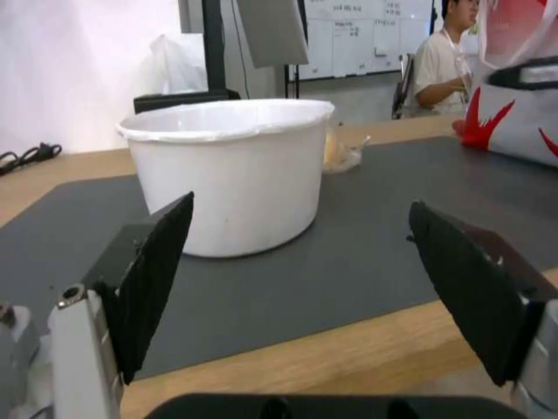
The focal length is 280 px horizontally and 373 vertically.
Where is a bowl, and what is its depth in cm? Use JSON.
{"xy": [233, 175], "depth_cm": 24.1}
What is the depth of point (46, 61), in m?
0.647
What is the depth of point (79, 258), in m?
0.275
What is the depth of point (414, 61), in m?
2.076
